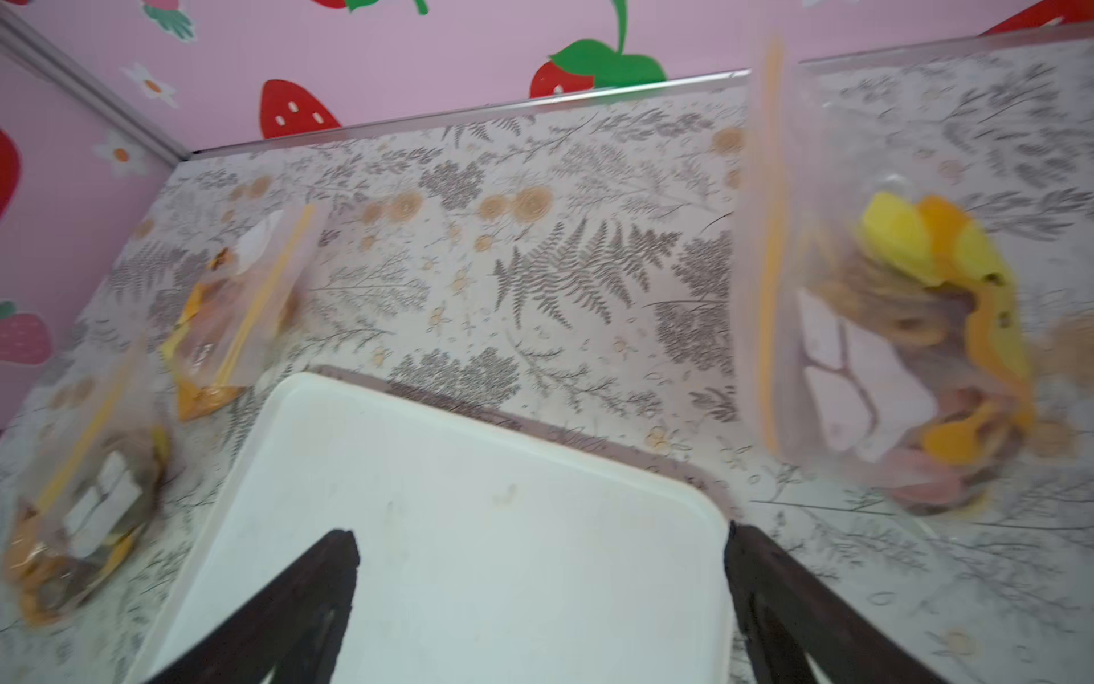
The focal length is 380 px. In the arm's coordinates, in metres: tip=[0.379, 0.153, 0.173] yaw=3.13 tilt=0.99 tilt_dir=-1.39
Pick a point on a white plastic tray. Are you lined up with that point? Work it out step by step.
White plastic tray: at (541, 568)
Spot straight below the gripper: (614, 557)
Gap right in the picture ~ -0.046 m
Gap up in the picture ~ -0.007 m
Picture right, in the arm's axes = (cos(yaw), sin(yaw)) = (cos(3.13), sin(3.13)) = (-1.000, 0.012)
Picture up, in the arm's axes = (-sin(yaw), cos(yaw)) = (-0.012, -1.000)
Move = gap right * picture right + gap up * picture up = -0.046 * (-1.000, 0.012) + (-0.007) * (-0.012, -1.000) = (0.046, 0.006) m
New position = tip + move = (0.379, 0.153) + (0.046, 0.006) = (0.425, 0.159) m
Length of the move = sqrt(0.046**2 + 0.006**2) = 0.046 m
Lined up (within 0.02 m)? 0.046 >= 0.02, so no
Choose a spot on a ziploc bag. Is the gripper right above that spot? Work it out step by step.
Ziploc bag: at (245, 297)
Spot straight below the gripper: (614, 557)
Gap right in the picture ~ -0.270 m
Gap up in the picture ~ 0.167 m
Picture right, in the arm's axes = (cos(yaw), sin(yaw)) = (cos(3.13), sin(3.13)) = (-1.000, 0.012)
Picture up, in the arm's axes = (-sin(yaw), cos(yaw)) = (-0.012, -1.000)
Move = gap right * picture right + gap up * picture up = -0.270 * (-1.000, 0.012) + 0.167 * (-0.012, -1.000) = (0.268, -0.170) m
New position = tip + move = (0.379, 0.153) + (0.268, -0.170) = (0.647, -0.017) m
Length of the move = sqrt(0.268**2 + (-0.170)**2) = 0.317 m
Lined up (within 0.02 m)? 0.317 >= 0.02, so no
